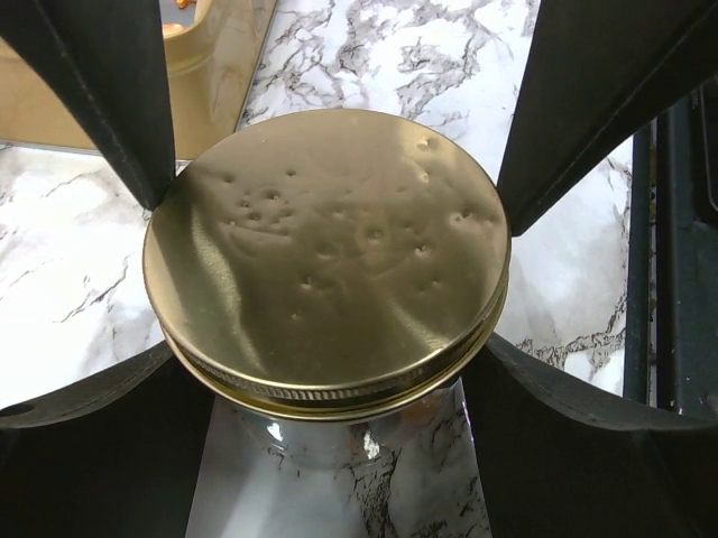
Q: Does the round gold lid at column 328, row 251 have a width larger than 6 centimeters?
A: Yes
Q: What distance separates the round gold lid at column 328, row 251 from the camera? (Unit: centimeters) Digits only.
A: 9.3
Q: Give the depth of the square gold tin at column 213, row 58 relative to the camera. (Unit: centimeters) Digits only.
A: 16.6
